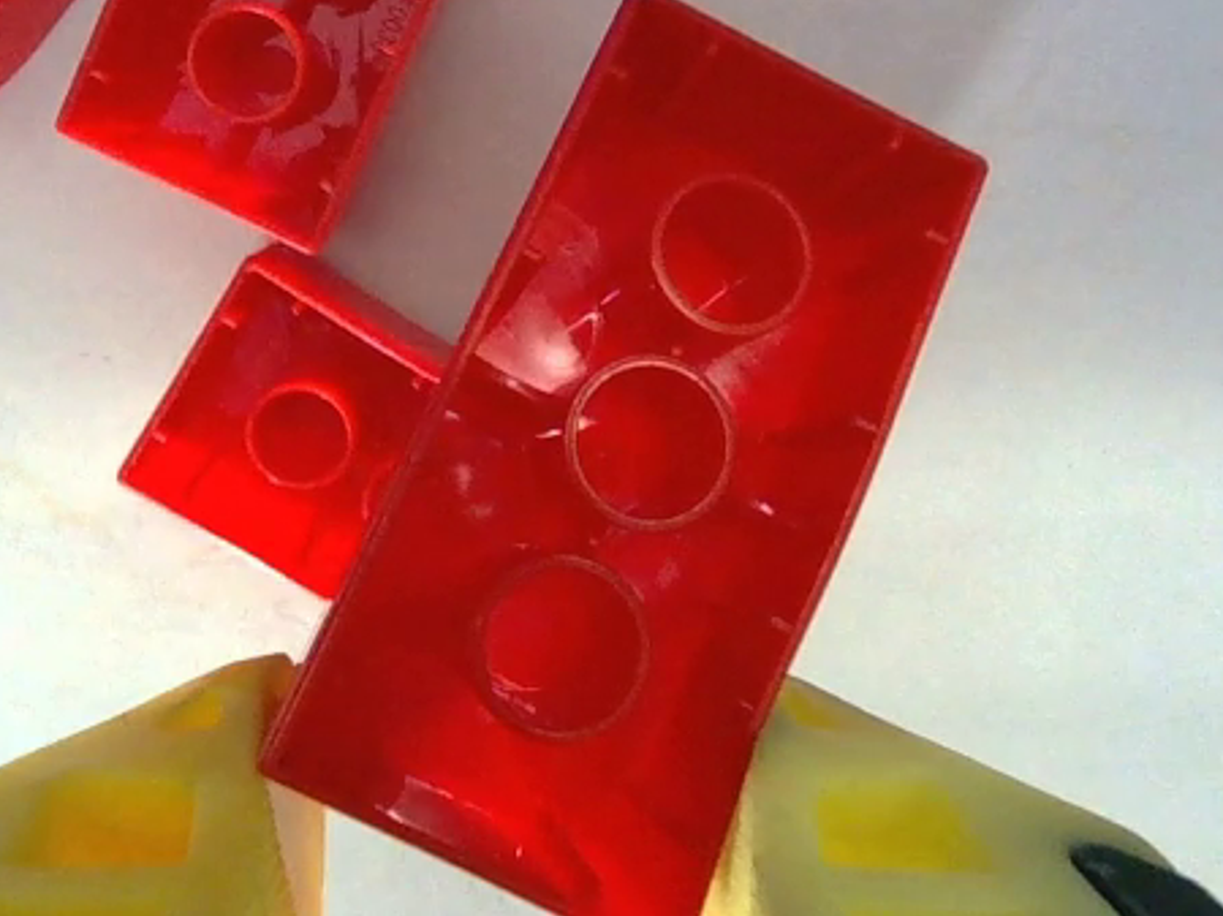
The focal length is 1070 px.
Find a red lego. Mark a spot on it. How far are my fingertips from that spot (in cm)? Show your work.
Where the fingertips would meet: pixel (501, 727), depth ≈ 9.4 cm
Red lego: pixel (669, 428), depth ≈ 8.0 cm
Ahead = object depth - fingertip depth = 8.0 - 9.4 = -1.4 cm
Right of the fingertips ≈ 1.2 cm
Down from the fingertips ≈ -2.7 cm
Straight-line distance = √(ahead² + right² + down²) = √((-1.4)² + 1.2² + (-2.7)²) = 3.3 cm
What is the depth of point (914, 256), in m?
0.08
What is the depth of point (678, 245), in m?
0.08
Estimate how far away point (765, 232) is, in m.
0.08
